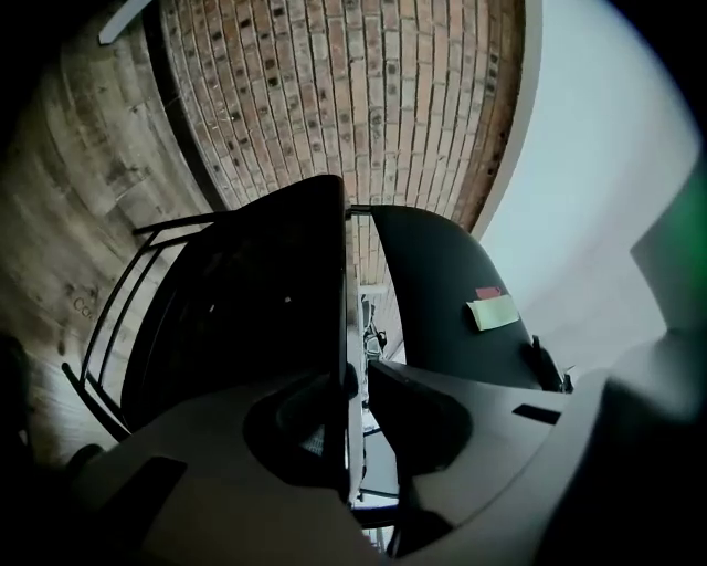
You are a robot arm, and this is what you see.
What's the camera's distance to the surface at (473, 188) in inches?
About 25.8 in
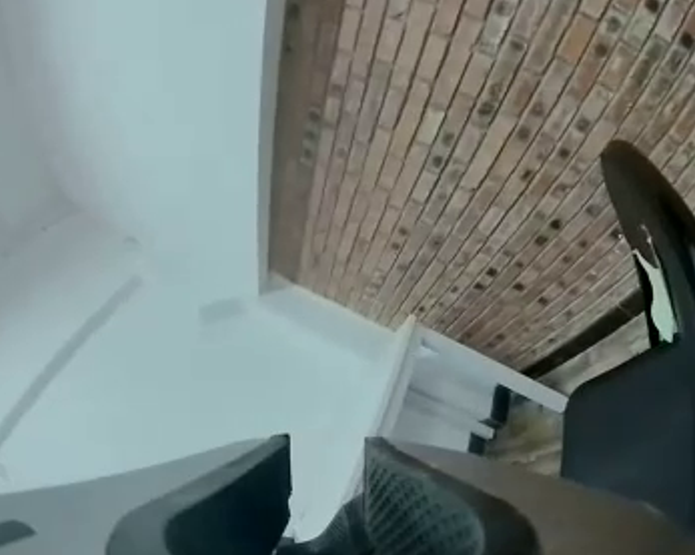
What's the camera's distance to the surface at (175, 355) in inches?
About 48.8 in
